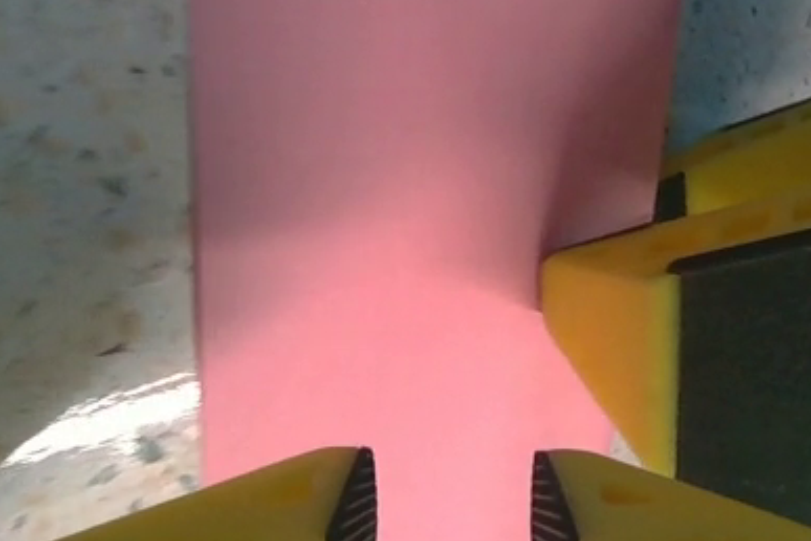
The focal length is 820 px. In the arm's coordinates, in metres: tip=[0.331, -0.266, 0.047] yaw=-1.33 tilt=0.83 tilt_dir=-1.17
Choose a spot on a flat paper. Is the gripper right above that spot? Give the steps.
Flat paper: pixel (422, 1)
Where the gripper would land: (271, 368)
Error right in the picture ~ 0.030 m
Error up in the picture ~ 0.049 m
Picture right, in the arm's axes = (cos(yaw), sin(yaw)) = (cos(-1.33), sin(-1.33)) = (0.238, -0.971)
Picture up, in the arm's axes = (-sin(yaw), cos(yaw)) = (0.971, 0.238)
Move = error right * picture right + error up * picture up = 0.030 * (0.238, -0.971) + 0.049 * (0.971, 0.238) = (0.055, -0.017) m
Goal = tip + move = (0.331, -0.266) + (0.055, -0.017) = (0.386, -0.283) m
Length of the move = sqrt(0.055**2 + (-0.017)**2) = 0.058 m
Lined up (within 0.02 m)? 0.058 >= 0.02, so no
